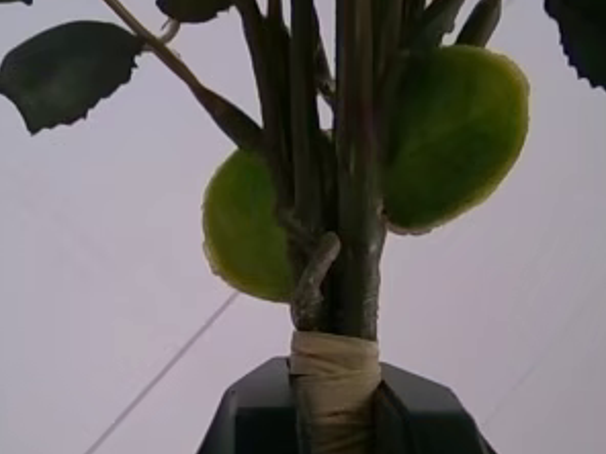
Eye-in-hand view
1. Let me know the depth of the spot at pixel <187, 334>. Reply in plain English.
Maybe 64.8 centimeters.
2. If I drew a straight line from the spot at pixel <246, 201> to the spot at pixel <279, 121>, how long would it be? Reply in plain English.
About 1.3 centimeters, straight-line.
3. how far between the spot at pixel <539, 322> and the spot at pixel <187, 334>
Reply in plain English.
It comes to 32.2 centimeters.
